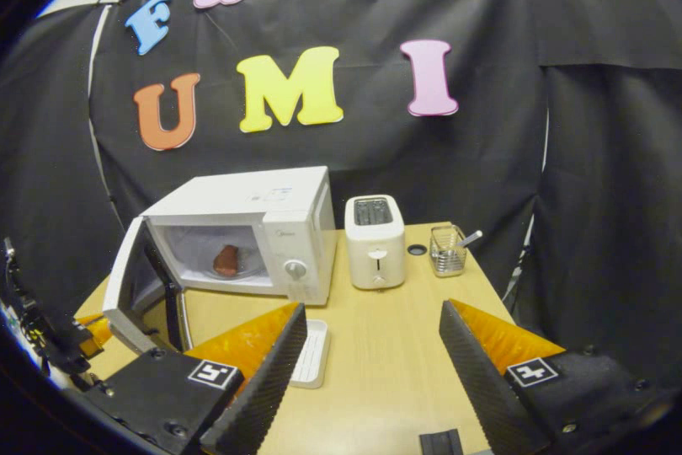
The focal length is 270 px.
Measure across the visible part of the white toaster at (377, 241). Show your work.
Physical size ~ 11.2 cm
Endpoints: (347, 244), (403, 239)
Size in the image = sqrt((403 - 347)**2 + (244 - 239)**2) = 56 px
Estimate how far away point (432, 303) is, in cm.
50.5
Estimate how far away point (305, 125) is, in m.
0.857
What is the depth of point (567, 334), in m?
0.625
